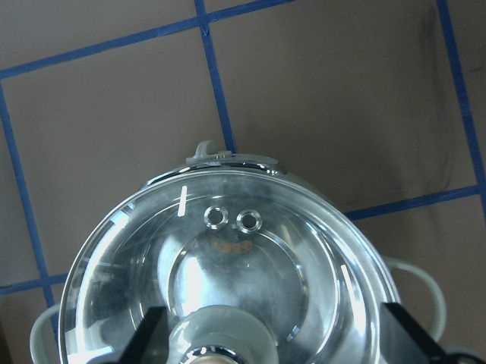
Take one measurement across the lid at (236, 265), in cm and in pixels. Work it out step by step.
Physical size ≈ 21.8 cm
Opposite edges: (73, 265), (383, 265)
Apparent size = 383 − 73 = 310 px
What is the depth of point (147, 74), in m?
0.380
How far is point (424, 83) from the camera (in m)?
0.359
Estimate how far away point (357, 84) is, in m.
0.364
